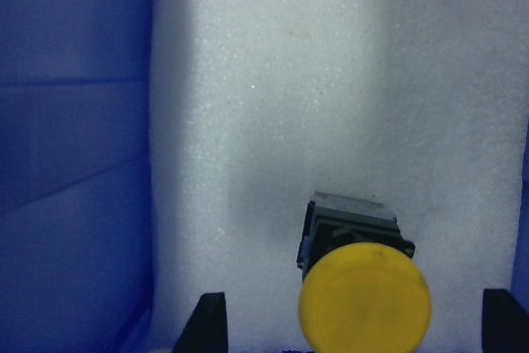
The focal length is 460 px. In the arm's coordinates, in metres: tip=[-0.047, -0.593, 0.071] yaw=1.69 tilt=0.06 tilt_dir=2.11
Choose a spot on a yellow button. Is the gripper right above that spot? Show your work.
Yellow button: at (365, 294)
Where the gripper would land: (351, 307)
Offset right in the image ≈ 0.001 m
Offset up in the image ≈ 0.016 m
Image right, in the arm's axes = (cos(yaw), sin(yaw)) = (cos(1.69), sin(1.69)) = (-0.119, 0.993)
Image up, in the arm's axes = (-sin(yaw), cos(yaw)) = (-0.993, -0.119)
Move = offset right · image right + offset up · image up = 0.001 · (-0.119, 0.993) + 0.016 · (-0.993, -0.119) = (-0.016, -0.001) m
New position = tip + move = (-0.047, -0.593) + (-0.016, -0.001) = (-0.063, -0.594) m
Distance to move = √((-0.016)² + (-0.001)²) = 0.016 m
Lined up (within 0.02 m)? 0.016 < 0.02, so yes
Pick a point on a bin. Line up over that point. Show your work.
Bin: at (76, 276)
Where the gripper would land: (351, 307)
Offset right in the image ≈ -0.090 m
Offset up in the image ≈ 0.016 m
Image right, in the arm's axes = (cos(yaw), sin(yaw)) = (cos(1.69), sin(1.69)) = (-0.119, 0.993)
Image up, in the arm's axes = (-sin(yaw), cos(yaw)) = (-0.993, -0.119)
Move = offset right · image right + offset up · image up = -0.090 · (-0.119, 0.993) + 0.016 · (-0.993, -0.119) = (-0.005, -0.091) m
New position = tip + move = (-0.047, -0.593) + (-0.005, -0.091) = (-0.052, -0.684) m
Distance to move = √((-0.005)² + (-0.091)²) = 0.091 m
Already lined up (within 0.02 m)? 0.091 ≥ 0.02, so no
